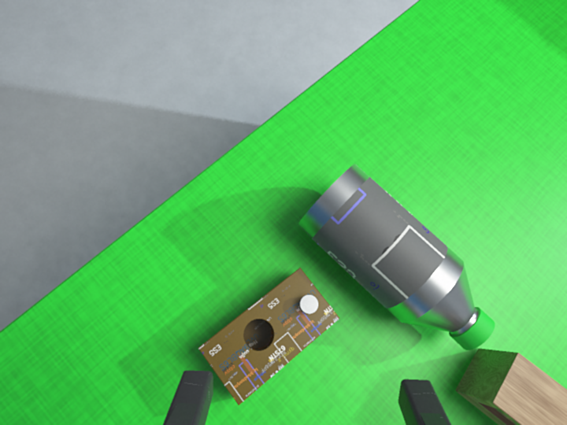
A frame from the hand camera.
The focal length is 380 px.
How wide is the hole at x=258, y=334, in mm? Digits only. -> 21
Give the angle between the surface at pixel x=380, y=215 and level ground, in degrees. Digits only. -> 6
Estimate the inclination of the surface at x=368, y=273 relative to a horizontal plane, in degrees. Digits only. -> 63
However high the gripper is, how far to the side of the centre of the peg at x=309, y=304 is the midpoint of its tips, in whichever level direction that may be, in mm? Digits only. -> 42
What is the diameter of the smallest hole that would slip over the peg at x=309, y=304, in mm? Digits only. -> 13
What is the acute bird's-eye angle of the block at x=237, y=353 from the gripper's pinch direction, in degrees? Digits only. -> 40
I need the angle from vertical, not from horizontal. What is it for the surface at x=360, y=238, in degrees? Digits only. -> 56
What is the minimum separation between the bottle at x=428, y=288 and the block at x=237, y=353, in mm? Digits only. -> 23
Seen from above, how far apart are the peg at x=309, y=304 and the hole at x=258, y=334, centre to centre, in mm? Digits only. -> 40
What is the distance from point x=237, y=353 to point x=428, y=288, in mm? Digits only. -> 136
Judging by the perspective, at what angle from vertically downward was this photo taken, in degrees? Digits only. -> 17
